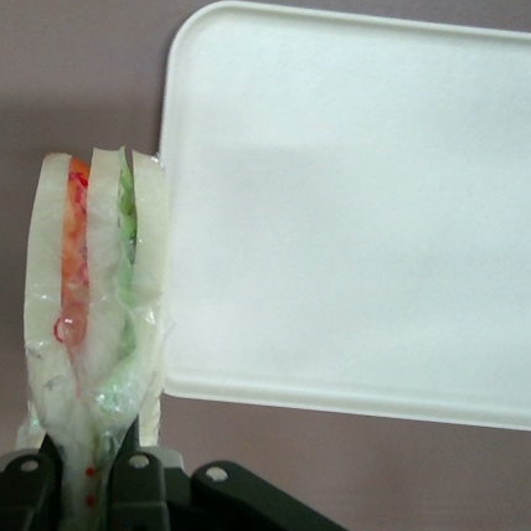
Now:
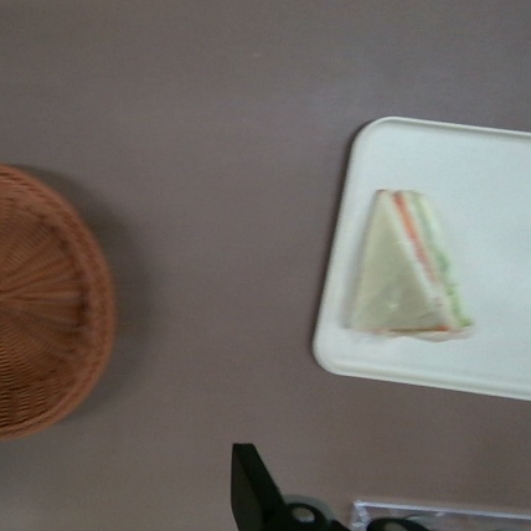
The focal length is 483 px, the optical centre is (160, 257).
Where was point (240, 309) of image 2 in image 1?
hidden
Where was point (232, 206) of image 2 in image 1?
out of view
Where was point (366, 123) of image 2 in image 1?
[192, 12]
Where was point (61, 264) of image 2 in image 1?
out of view
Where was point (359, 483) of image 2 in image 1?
hidden
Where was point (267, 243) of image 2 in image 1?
hidden
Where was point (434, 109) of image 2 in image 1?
out of view
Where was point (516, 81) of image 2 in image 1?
out of view
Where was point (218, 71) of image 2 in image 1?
out of view
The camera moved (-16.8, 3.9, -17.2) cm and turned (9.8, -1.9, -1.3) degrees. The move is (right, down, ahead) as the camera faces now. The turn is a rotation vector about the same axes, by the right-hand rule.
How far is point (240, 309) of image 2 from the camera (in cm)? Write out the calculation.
Same point in image 1: hidden, so can't triangulate
Depth: about 51.3 cm
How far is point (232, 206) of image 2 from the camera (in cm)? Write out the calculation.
Same point in image 1: out of view, so can't triangulate
Depth: about 49.2 cm
